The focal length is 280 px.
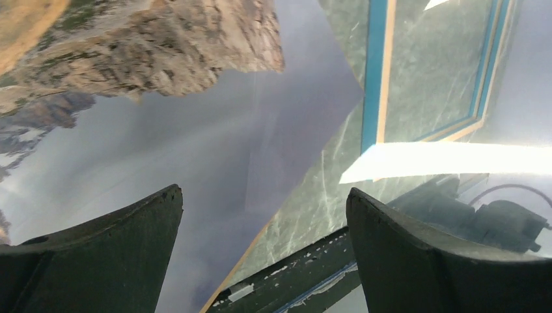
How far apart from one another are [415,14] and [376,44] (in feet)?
0.311

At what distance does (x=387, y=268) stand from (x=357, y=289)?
0.397 m

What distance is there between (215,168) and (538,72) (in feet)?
2.280

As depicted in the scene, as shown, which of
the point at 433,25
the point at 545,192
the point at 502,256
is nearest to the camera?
the point at 502,256

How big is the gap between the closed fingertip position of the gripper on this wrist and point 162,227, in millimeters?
53

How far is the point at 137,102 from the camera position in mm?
186

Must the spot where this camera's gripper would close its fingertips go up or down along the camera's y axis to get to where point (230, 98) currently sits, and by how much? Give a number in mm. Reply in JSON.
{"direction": "up", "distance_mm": 65}

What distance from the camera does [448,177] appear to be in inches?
21.43

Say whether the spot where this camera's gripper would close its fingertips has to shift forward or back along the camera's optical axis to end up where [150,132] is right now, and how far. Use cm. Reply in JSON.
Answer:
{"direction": "forward", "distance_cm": 4.8}

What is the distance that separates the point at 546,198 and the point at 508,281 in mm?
785

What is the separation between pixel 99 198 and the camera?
0.190 meters

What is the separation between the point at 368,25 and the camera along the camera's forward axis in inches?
11.77

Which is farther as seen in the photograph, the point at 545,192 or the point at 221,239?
the point at 545,192

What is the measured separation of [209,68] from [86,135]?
0.094 m

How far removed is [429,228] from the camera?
0.294 feet

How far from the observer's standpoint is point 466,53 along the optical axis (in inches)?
17.63

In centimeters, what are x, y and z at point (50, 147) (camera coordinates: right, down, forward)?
(-13.4, -0.6, 16.6)

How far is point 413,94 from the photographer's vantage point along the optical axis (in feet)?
1.271

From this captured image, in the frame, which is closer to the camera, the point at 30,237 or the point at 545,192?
the point at 30,237

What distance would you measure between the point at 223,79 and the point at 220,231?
0.442 ft

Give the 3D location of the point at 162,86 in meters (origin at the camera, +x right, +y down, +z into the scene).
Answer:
(-0.078, -0.049, 0.193)

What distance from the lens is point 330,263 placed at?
1.258ft

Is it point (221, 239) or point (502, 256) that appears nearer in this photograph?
point (502, 256)

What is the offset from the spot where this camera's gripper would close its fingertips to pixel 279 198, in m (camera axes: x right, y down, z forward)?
(0.011, 0.024, 0.143)

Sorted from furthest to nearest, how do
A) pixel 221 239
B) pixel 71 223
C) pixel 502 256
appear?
pixel 221 239 > pixel 71 223 > pixel 502 256

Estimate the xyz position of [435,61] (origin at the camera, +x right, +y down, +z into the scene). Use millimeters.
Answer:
(231, -139, 400)

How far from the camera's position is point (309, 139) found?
293mm
